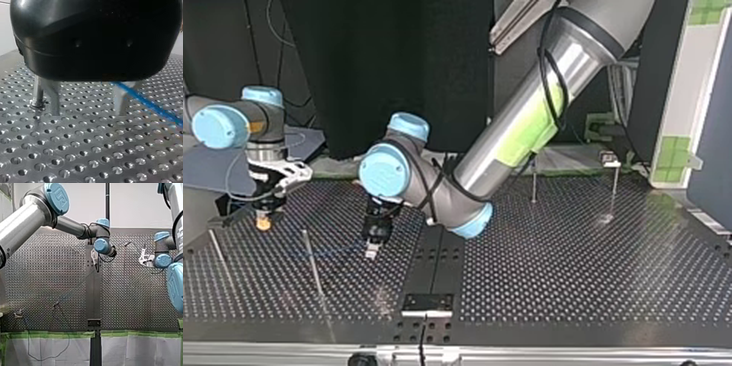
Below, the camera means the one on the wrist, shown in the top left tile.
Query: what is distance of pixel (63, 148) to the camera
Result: I'd estimate 20.9 cm.
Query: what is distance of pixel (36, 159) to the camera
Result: I'd estimate 18.8 cm.
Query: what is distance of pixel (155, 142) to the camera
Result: I'd estimate 24.3 cm.
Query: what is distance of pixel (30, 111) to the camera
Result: I'd estimate 25.8 cm.
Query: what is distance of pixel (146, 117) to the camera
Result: I'd estimate 29.5 cm.
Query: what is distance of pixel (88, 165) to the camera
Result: I'd estimate 19.2 cm.
